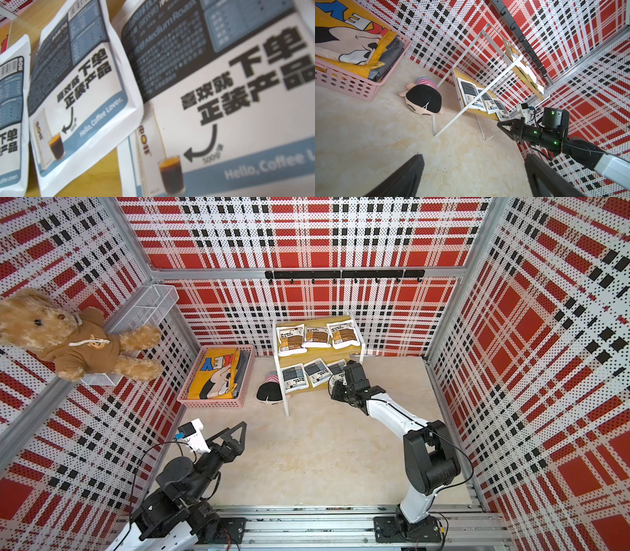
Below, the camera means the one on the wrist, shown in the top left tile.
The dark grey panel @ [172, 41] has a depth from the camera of 0.092 m.
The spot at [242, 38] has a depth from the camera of 0.071 m.
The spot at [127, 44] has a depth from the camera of 0.114 m.
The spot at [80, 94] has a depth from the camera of 0.110 m.
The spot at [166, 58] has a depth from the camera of 0.091 m.
